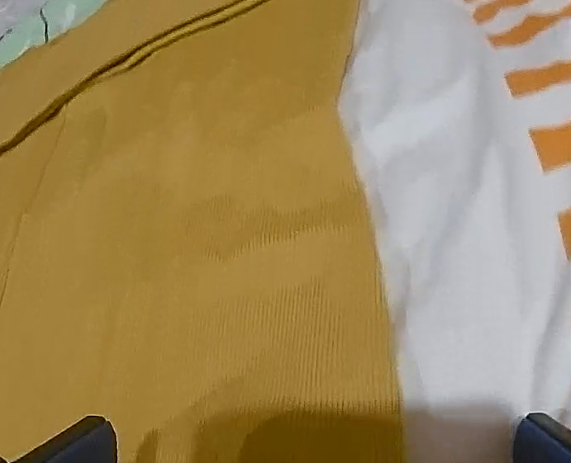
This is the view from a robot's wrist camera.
Input: What's the extra depth of the surface at (1,243) beyond the surface at (9,410)? Roughly is fine.
Output: 88mm.
Input: distance camera the mustard knit garment near (179,252)
Roughly is fine.
Output: 217mm.
Input: How far away does the surface at (250,269) sit from the point where this was shot? Roughly is fine.
Output: 195mm.
Input: Guess how far the surface at (453,119) is from the lens. Roughly is fine.
Output: 195mm.
Input: At what distance from the camera does the surface at (268,257) appear? Roughly is fine.
Output: 194mm.
